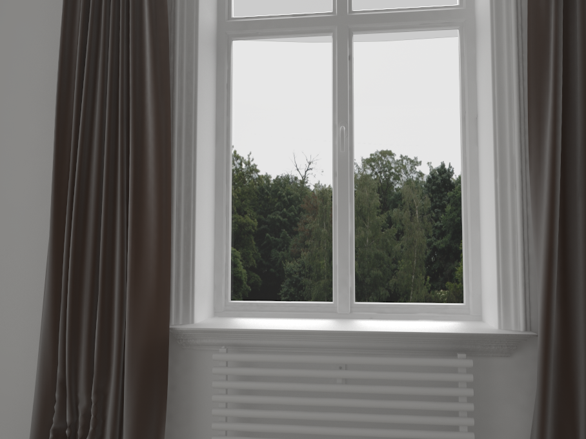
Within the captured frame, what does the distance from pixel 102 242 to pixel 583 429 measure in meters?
1.71

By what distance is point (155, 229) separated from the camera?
6.71 feet

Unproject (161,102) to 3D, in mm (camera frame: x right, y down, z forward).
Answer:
(-484, -431, 2093)

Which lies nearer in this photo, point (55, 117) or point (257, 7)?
point (55, 117)

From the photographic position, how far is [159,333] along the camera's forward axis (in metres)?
2.02

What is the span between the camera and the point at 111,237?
6.80 feet

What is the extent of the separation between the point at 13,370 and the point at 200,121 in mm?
1215

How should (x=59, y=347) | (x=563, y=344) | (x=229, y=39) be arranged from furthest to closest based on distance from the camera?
(x=229, y=39)
(x=59, y=347)
(x=563, y=344)

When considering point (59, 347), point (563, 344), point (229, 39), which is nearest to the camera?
point (563, 344)

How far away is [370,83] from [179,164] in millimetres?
904

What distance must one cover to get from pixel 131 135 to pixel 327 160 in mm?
841

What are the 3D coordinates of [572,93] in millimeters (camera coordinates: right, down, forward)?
(941, -423, 1929)

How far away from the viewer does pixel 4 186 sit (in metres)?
2.28

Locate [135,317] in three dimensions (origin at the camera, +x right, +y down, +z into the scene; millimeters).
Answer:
(-553, 345, 2012)

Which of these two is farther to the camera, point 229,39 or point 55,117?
point 229,39

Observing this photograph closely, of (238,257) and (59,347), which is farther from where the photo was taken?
(238,257)

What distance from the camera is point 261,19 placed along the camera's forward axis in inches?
99.4

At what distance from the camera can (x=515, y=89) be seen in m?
2.04

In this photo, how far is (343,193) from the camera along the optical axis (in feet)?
7.96

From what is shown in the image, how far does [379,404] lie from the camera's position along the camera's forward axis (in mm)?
1928

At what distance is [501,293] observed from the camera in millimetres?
2034

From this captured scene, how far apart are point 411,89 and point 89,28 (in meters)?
1.32

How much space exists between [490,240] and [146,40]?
1.48m
